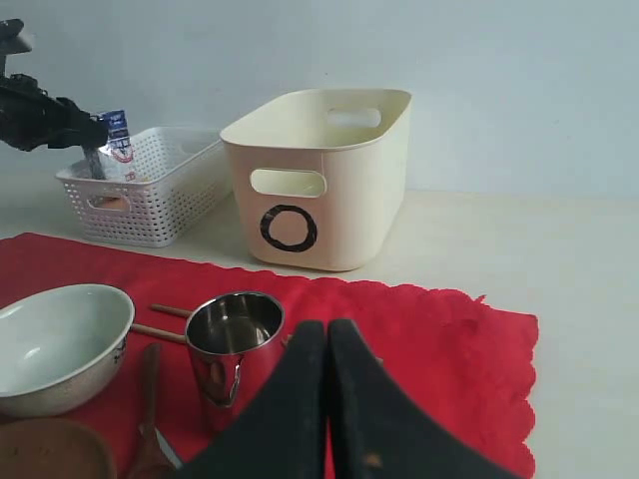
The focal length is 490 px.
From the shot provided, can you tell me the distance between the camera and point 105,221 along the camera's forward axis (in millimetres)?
635

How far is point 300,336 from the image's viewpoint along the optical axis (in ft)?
0.347

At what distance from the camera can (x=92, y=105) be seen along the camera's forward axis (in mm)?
831

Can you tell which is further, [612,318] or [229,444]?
[612,318]

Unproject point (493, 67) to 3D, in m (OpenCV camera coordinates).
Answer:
(0.215, -0.188, 0.609)

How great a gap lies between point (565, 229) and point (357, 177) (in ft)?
0.913

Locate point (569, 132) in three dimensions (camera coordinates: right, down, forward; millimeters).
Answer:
(313, -110, 618)

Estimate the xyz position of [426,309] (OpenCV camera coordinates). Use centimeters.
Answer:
(9.6, 8.0, 43.9)

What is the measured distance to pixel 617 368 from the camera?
388mm

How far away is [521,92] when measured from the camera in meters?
0.613

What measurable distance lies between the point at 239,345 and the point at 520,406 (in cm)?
20.0

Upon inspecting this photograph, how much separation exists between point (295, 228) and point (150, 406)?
0.233 metres

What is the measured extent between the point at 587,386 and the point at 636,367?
0.158 ft

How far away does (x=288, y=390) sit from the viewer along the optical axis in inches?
3.31

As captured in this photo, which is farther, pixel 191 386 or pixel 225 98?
pixel 225 98

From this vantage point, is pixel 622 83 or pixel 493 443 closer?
pixel 493 443

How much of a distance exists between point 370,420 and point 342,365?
0.72 inches

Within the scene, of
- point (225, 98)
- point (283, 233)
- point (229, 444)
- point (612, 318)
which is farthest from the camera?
point (225, 98)

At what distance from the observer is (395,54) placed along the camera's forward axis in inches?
25.13

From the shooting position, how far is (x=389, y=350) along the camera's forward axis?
40.0 cm

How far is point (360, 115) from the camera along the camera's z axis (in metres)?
0.671

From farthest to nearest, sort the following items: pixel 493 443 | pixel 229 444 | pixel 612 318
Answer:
1. pixel 612 318
2. pixel 493 443
3. pixel 229 444

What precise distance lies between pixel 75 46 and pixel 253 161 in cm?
48.1
